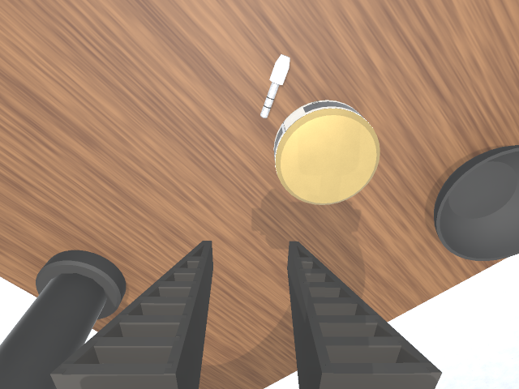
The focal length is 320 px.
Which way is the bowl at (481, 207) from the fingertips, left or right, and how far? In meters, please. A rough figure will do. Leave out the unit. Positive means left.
-0.22
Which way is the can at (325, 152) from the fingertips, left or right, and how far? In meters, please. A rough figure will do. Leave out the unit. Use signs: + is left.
-0.06
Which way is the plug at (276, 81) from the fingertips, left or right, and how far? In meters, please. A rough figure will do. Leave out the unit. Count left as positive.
-0.02
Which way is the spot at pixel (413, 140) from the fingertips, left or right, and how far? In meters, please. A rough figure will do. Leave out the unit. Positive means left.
-0.14
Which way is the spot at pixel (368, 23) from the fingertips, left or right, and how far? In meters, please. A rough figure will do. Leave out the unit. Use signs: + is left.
-0.09
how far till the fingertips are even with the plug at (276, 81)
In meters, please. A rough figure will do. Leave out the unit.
0.16
